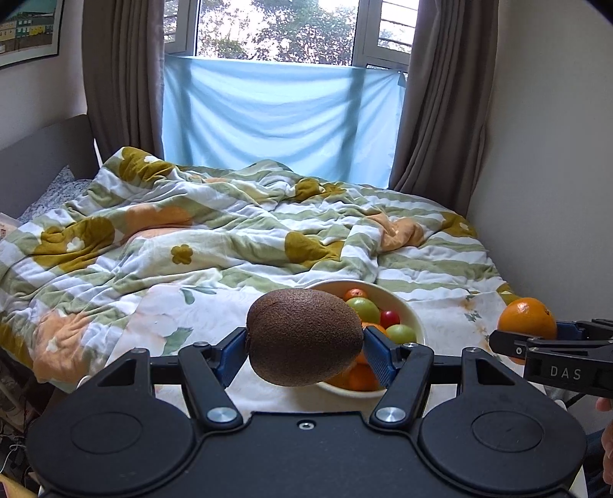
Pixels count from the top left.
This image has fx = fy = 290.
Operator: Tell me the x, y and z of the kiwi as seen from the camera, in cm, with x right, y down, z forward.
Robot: (-0.1, 2.9, 11.7)
